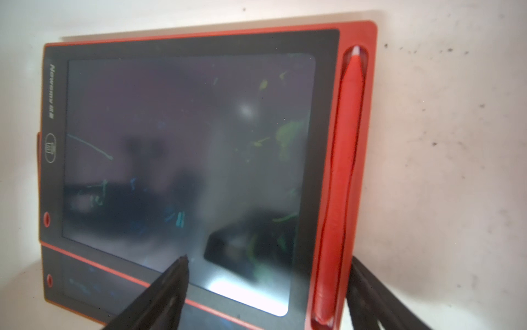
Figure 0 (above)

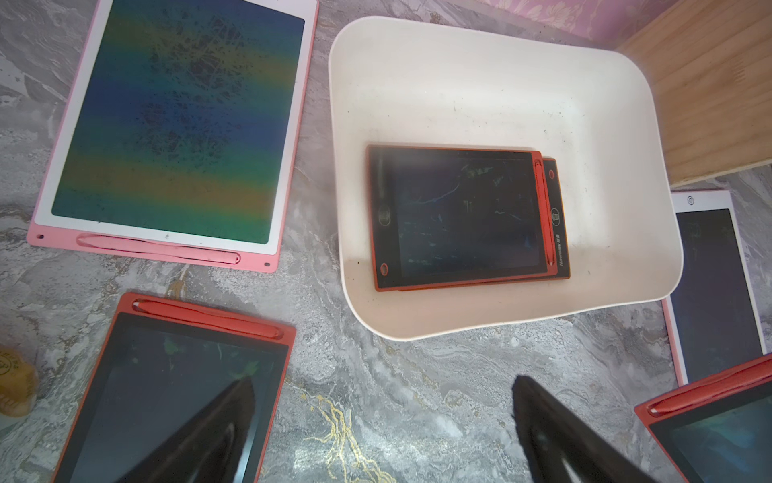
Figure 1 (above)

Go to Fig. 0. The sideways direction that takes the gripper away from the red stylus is left.
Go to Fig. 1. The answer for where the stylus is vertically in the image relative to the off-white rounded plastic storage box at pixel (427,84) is down.
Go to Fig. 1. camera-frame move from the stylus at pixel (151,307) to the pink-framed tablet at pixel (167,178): 3 mm to the right, 105 mm up and 14 mm forward
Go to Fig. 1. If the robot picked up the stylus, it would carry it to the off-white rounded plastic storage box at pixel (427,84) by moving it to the right in the frame.
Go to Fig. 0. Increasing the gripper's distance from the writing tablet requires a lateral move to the right.
